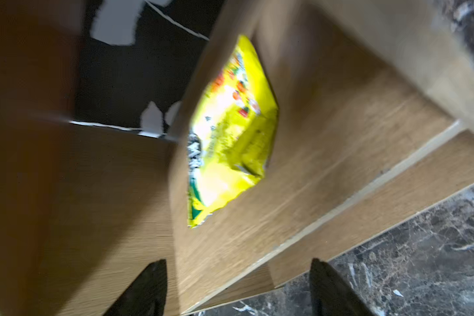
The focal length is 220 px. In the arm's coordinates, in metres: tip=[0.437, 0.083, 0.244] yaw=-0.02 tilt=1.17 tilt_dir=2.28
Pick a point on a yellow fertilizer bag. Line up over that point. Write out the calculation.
Yellow fertilizer bag: pixel (234, 119)
Spot straight below the gripper: (439, 242)
Error right in the image ≈ -0.050 m
Error up in the image ≈ 0.089 m
Image right, in the arm's axes = (cos(yaw), sin(yaw)) = (cos(-0.02), sin(-0.02)) = (1.000, -0.020)
Image up, in the arm's axes = (-sin(yaw), cos(yaw)) = (0.020, 1.000)
Move = error right · image right + error up · image up = -0.050 · (1.000, -0.020) + 0.089 · (0.020, 1.000) = (-0.048, 0.090) m
Target = tip + move = (0.437, 0.083) + (-0.048, 0.090) = (0.389, 0.173) m
Distance to move = √((-0.048)² + 0.090²) = 0.102 m
Lined up already (within 0.02 m)? 0.102 ≥ 0.02, so no
